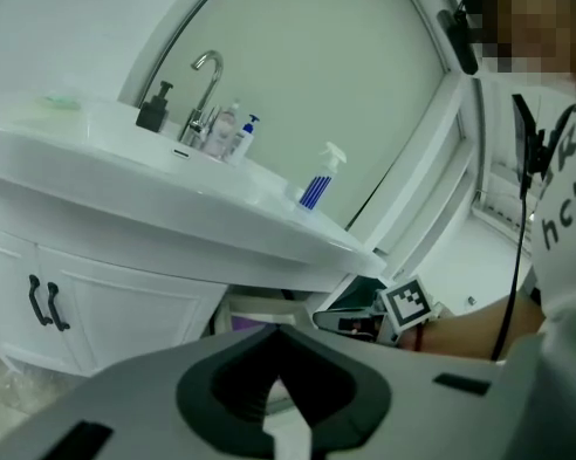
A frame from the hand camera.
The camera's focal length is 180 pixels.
Which would the camera see as farther away: pixel (418,253) or pixel (292,228)?
pixel (418,253)

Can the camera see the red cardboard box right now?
no

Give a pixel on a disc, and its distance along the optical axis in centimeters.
I can't see the disc here.

Is pixel (398,142) in excess of 300 centimetres from the lens?
no

